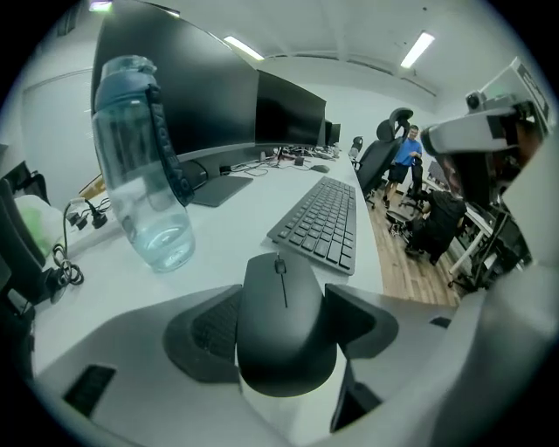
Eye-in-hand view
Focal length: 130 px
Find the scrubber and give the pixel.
not in frame
